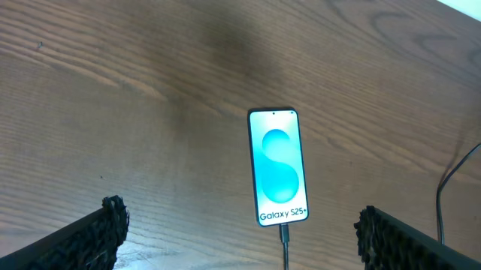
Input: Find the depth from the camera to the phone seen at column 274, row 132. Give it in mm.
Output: 344 mm
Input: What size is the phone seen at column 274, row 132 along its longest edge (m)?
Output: 0.16 m
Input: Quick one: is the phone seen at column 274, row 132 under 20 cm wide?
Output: Yes
